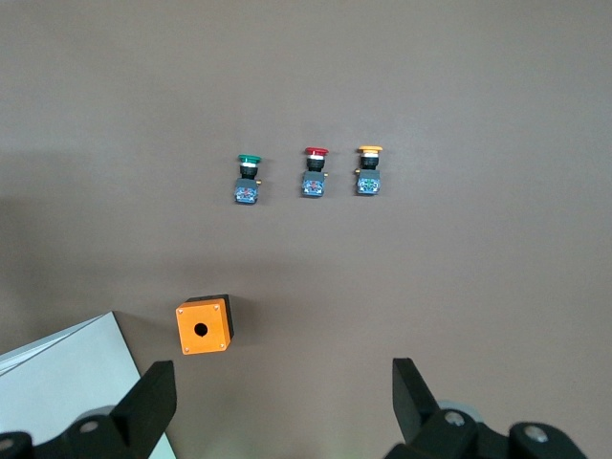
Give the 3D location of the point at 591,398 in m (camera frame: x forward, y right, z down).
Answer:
(0.658, 0.508, 0.300)

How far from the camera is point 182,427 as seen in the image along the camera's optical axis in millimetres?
675

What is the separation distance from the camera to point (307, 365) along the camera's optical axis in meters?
0.660

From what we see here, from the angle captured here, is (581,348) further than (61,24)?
Yes

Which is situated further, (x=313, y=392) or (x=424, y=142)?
(x=313, y=392)

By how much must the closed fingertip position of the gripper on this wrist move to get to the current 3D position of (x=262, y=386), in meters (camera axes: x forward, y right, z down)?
(0.502, -0.072, 0.222)

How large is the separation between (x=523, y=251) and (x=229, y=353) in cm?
54.4

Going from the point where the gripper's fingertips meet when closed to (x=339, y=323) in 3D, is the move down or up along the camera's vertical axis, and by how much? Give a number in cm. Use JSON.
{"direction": "down", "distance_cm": 10.3}

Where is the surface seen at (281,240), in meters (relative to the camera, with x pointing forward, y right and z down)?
(0.638, -0.046, 0.016)

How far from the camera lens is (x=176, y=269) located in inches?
25.43

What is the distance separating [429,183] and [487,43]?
0.244m

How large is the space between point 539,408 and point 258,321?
1.742 feet

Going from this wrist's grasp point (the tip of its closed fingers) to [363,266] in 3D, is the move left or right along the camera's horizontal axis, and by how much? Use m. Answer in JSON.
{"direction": "right", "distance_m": 0.107}

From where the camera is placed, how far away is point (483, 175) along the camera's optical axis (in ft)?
2.041

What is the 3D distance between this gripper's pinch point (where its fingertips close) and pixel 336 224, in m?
0.480

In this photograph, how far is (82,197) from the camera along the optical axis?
63.6 cm

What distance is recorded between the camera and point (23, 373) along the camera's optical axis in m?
0.425

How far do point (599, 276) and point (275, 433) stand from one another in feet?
2.089

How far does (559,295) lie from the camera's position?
641 millimetres

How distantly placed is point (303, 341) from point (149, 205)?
35.9 cm

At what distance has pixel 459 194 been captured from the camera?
2.054 feet

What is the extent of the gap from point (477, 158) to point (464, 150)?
0.086 feet

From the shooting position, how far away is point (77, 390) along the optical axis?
0.497 meters

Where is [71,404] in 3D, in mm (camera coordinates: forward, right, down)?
(476, -308, 226)
